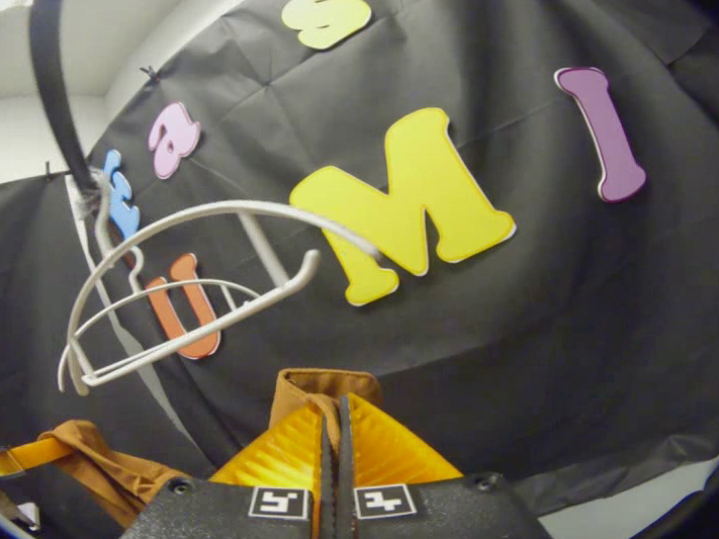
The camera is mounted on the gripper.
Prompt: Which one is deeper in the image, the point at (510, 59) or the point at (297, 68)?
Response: point at (297, 68)

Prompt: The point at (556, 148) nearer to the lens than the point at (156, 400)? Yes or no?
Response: yes

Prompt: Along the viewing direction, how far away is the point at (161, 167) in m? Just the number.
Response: 0.775

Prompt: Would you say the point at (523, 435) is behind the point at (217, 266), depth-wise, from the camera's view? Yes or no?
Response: no

